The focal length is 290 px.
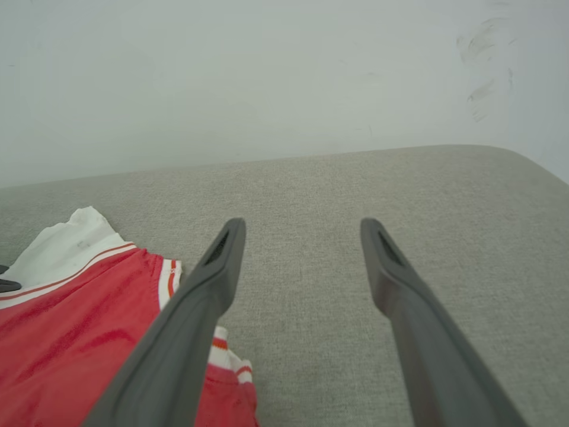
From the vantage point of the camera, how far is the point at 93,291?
229 mm

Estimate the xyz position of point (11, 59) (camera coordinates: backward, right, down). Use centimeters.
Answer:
(-51.0, -49.4, -27.8)

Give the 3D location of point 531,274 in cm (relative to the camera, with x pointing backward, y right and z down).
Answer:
(-21.2, 19.3, 4.8)

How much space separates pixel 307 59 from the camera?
0.496 m

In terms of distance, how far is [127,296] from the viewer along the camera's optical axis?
0.229 meters

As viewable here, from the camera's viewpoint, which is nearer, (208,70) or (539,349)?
(539,349)

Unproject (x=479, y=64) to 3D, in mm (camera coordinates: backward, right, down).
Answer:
(-486, 349, -267)

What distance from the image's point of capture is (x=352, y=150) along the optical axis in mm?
591

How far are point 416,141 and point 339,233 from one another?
417mm

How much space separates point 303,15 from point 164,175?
338 millimetres

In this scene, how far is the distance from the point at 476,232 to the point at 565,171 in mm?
591

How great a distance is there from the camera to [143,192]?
375 millimetres

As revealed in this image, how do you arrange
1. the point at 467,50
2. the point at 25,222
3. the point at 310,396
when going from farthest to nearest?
the point at 467,50 → the point at 25,222 → the point at 310,396

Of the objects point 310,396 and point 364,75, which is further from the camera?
point 364,75

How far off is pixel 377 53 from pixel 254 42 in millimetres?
213

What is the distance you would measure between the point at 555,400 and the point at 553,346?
3.6cm

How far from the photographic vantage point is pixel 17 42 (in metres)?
0.494

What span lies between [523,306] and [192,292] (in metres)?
0.229

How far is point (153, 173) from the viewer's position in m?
0.436

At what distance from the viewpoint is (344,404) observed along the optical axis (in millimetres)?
160

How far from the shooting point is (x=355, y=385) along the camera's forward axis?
16.7cm

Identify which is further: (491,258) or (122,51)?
(122,51)

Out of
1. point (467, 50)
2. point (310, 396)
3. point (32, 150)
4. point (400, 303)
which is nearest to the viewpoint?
point (400, 303)
